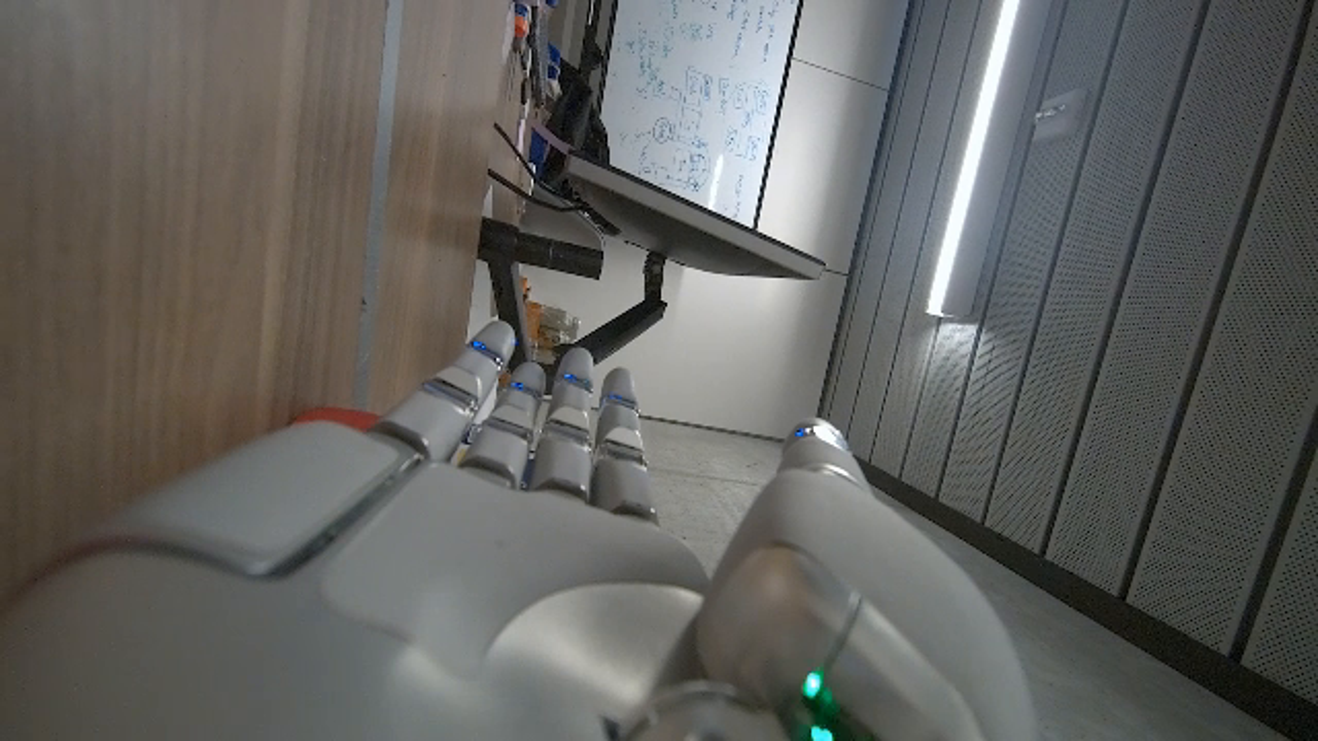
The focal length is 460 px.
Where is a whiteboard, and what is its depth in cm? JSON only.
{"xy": [697, 50], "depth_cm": 189.4}
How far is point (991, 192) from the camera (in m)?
1.64
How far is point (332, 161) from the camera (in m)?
0.20
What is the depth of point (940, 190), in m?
1.92
